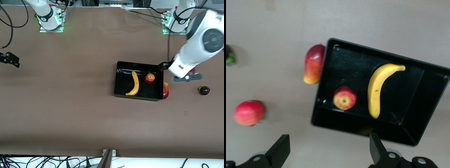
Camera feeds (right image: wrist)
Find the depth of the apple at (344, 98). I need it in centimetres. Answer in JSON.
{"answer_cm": 39.4}
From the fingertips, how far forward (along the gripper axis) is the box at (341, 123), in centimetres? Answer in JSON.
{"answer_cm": 24.8}
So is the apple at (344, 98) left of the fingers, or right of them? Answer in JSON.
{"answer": "right"}
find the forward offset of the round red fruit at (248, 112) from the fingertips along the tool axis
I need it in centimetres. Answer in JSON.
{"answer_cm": 24.3}
